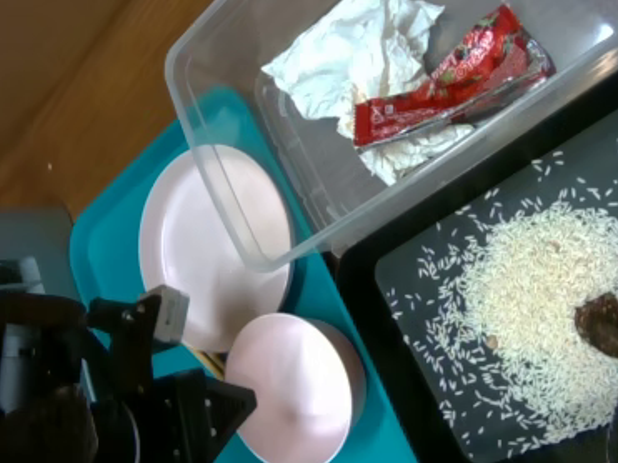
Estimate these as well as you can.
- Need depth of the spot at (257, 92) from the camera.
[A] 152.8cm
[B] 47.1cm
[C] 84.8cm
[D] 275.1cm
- B
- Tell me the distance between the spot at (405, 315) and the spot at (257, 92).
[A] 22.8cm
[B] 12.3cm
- A
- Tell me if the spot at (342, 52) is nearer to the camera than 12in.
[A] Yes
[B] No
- B
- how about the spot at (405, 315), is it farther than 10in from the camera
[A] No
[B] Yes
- B
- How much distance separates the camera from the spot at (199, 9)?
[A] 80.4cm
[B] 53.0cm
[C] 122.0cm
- B
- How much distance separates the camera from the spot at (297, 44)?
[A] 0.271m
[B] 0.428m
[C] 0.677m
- B
